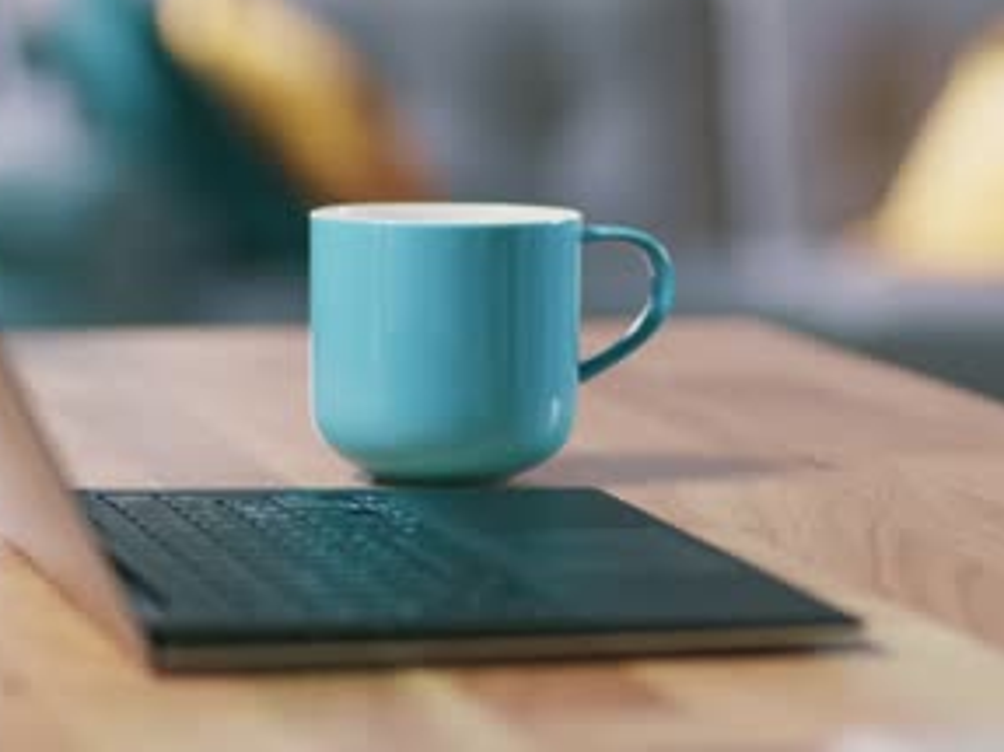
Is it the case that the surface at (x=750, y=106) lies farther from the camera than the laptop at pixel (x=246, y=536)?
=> yes
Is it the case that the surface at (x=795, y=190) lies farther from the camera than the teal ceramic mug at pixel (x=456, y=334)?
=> yes
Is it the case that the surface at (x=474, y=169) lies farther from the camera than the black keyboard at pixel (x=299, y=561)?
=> yes
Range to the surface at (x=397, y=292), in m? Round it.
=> It's about 1.51 m away.
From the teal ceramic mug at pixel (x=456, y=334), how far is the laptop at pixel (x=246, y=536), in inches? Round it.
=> The distance is about 6 in.
